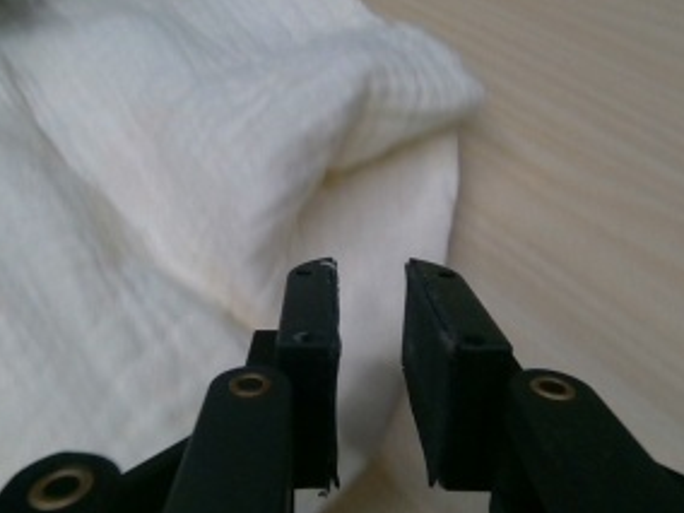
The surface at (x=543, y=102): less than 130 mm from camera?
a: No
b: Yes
a: No
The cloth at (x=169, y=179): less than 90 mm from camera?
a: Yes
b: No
b: No
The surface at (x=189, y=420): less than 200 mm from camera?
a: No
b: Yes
b: Yes
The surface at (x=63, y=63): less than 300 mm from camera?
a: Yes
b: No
a: Yes
